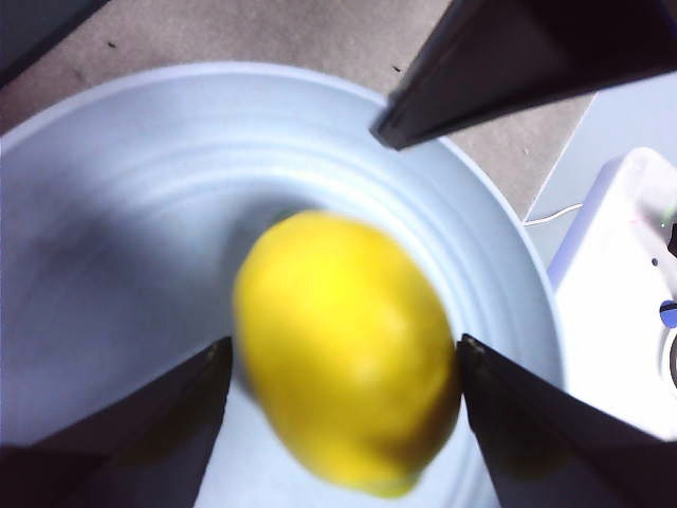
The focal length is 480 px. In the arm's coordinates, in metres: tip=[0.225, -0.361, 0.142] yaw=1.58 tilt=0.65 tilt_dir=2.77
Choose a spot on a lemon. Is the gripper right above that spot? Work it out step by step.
Lemon: pixel (345, 348)
Spot straight below the gripper: (346, 351)
Gap right in the image ≈ -0.005 m
Gap up in the image ≈ 0.000 m
Image right, in the arm's axes = (cos(yaw), sin(yaw)) = (cos(1.58), sin(1.58)) = (-0.009, 1.000)
Image up, in the arm's axes = (-sin(yaw), cos(yaw)) = (-1.000, -0.009)
Move = gap right × image right + gap up × image up = -0.005 × (-0.009, 1.000) + 0.000 × (-1.000, -0.009) = (0.000, -0.005) m
Goal = tip + move = (0.225, -0.361) + (0.000, -0.005) = (0.225, -0.366) m
Length of the move = √(0.000² + (-0.005)²) = 0.005 m
Lined up (within 0.02 m)? 0.005 < 0.02, so yes
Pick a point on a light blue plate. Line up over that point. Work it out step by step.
Light blue plate: pixel (107, 213)
Spot straight below the gripper: (346, 351)
Gap right in the image ≈ -0.078 m
Gap up in the image ≈ 0.057 m
Image right, in the arm's axes = (cos(yaw), sin(yaw)) = (cos(1.58), sin(1.58)) = (-0.009, 1.000)
Image up, in the arm's axes = (-sin(yaw), cos(yaw)) = (-1.000, -0.009)
Move = gap right × image right + gap up × image up = -0.078 × (-0.009, 1.000) + 0.057 × (-1.000, -0.009) = (-0.056, -0.079) m
Goal = tip + move = (0.225, -0.361) + (-0.056, -0.079) = (0.169, -0.440) m
Length of the move = √((-0.056)² + (-0.079)²) = 0.097 m
Lined up before the move (within 0.02 m)? 0.097 ≥ 0.02, so no
